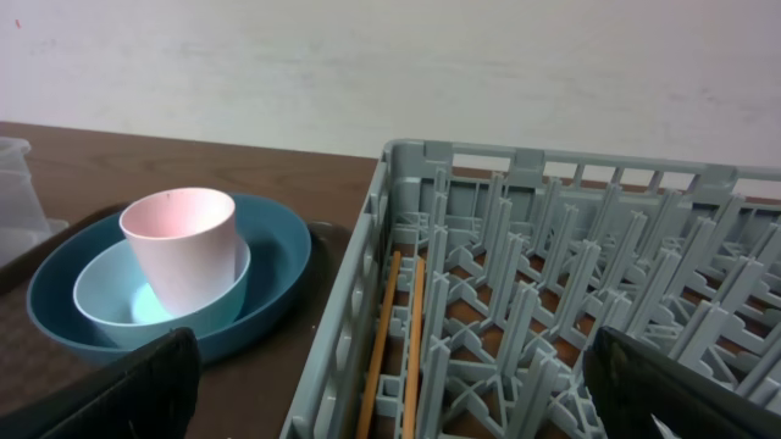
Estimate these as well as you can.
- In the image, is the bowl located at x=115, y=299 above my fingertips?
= yes
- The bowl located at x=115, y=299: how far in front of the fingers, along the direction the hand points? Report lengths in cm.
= 17.7
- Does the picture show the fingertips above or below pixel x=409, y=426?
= above
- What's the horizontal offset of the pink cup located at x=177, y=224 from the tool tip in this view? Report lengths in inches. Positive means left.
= 6.6
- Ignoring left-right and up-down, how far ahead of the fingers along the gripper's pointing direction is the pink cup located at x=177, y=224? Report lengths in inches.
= 8.3
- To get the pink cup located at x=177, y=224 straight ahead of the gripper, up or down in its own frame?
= down
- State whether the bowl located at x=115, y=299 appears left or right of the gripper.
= left
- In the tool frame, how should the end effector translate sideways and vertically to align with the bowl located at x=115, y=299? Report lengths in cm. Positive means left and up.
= [21.2, -11.2]
